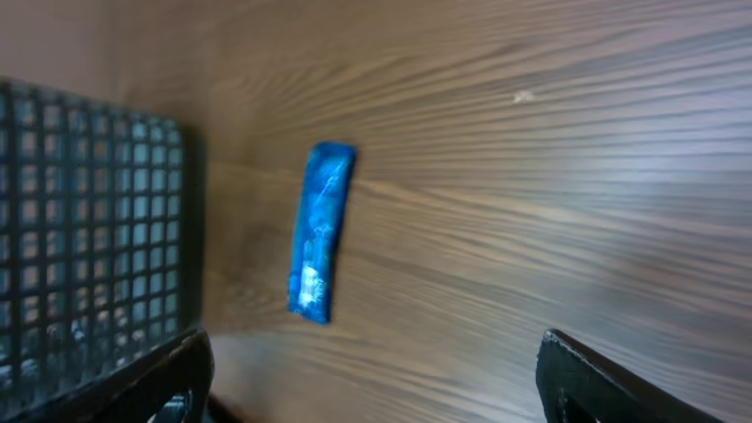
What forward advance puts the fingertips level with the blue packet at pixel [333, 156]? 303 mm
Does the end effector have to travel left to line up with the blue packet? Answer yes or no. yes
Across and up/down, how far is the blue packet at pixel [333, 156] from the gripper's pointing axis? left 42 mm; down 41 mm
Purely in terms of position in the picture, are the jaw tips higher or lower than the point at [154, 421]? higher
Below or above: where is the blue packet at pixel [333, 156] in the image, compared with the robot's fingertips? above
